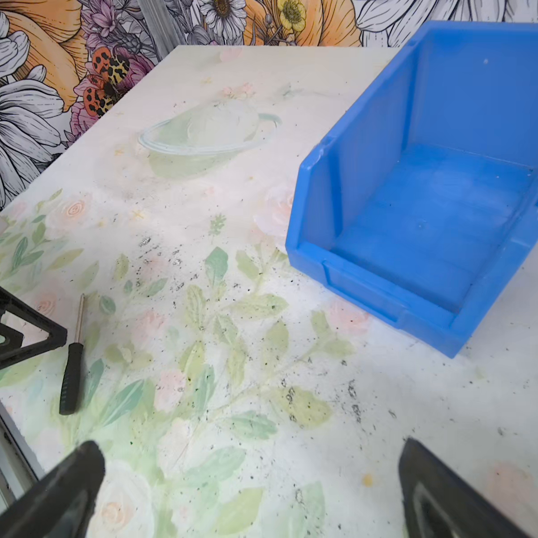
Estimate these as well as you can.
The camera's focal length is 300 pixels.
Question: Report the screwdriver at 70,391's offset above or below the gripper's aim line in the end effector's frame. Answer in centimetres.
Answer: The up/down offset of the screwdriver at 70,391 from the tool axis, in the tool frame, is 14.8 centimeters down.

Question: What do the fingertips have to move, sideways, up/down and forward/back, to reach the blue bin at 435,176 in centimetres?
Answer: The gripper-frame move from the fingertips to the blue bin at 435,176 is 20.8 centimeters right, 3.7 centimeters up and 28.0 centimeters forward.

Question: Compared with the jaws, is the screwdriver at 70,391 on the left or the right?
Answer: Aligning the TCP with the screwdriver at 70,391 requires a shift to the left.

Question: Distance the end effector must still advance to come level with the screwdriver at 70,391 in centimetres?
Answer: The along-axis distance from the fingertips to the screwdriver at 70,391 works out to 17.4 centimeters.

